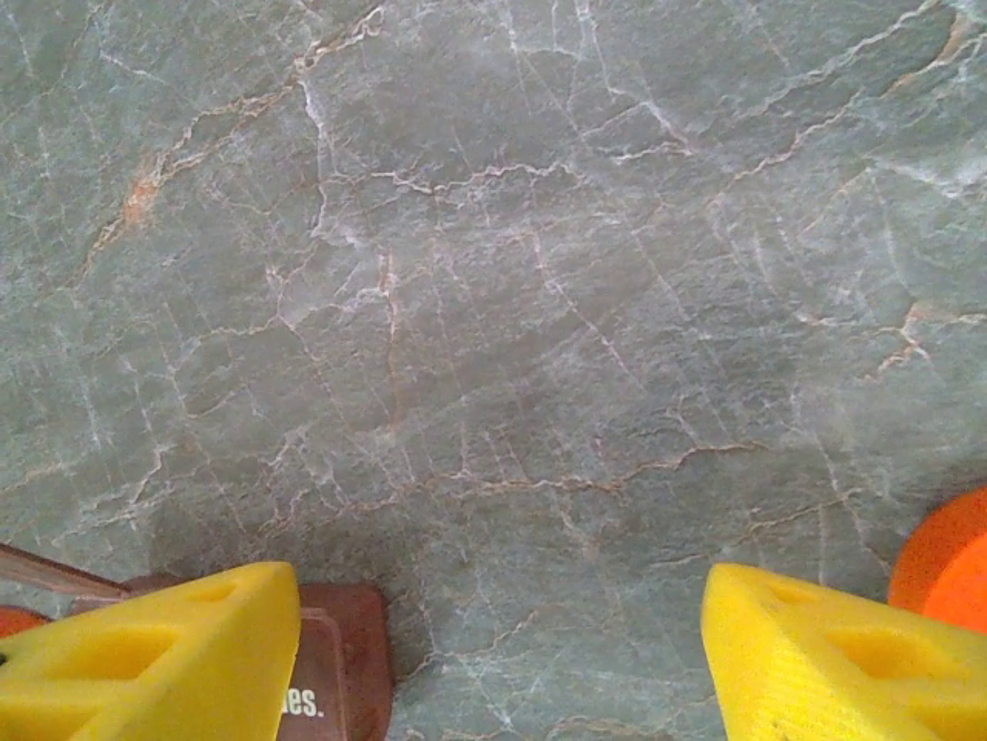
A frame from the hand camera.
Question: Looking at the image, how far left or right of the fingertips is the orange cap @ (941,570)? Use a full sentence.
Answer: Centering the tool tip on the orange cap @ (941,570) calls for a sideways translation of 2.8 inches right.

